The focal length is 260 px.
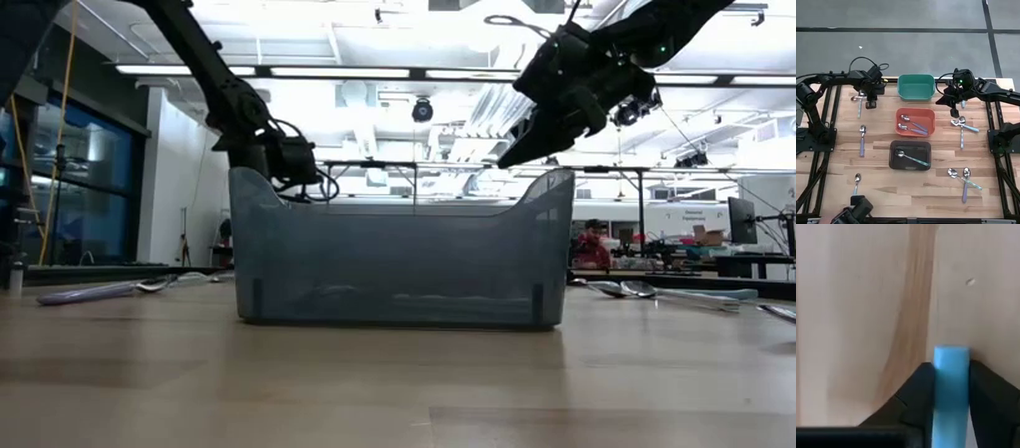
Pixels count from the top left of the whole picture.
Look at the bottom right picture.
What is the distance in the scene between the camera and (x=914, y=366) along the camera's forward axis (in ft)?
0.330

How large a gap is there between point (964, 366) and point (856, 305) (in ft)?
0.153

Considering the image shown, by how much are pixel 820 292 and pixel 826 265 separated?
0.010 metres

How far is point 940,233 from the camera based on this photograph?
8.9 centimetres

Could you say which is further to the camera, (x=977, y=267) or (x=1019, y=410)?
(x=977, y=267)

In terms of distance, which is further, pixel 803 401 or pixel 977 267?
pixel 803 401

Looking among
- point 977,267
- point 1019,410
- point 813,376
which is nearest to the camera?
point 1019,410

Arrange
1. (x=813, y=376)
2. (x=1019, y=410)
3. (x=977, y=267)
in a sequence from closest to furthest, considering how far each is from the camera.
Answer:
(x=1019, y=410), (x=977, y=267), (x=813, y=376)

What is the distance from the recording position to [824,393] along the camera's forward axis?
4.34 inches

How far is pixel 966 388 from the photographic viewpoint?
0.304 ft

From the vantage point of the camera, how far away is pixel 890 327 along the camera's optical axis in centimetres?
9.9

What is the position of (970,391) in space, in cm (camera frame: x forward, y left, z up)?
(9.0, -2.2, -2.0)

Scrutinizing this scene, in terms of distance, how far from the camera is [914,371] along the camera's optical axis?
3.97 inches

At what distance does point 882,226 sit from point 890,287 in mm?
22

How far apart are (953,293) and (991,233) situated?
0.95 inches

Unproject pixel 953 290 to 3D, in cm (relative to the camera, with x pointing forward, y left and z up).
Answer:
(9.2, -1.6, 1.6)

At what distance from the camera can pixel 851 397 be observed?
0.108m

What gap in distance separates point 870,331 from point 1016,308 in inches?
2.15

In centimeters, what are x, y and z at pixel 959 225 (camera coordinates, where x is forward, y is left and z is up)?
(8.7, -1.8, 3.8)

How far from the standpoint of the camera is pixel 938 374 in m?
0.093

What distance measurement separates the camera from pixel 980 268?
0.290ft

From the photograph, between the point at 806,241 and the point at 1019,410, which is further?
the point at 806,241
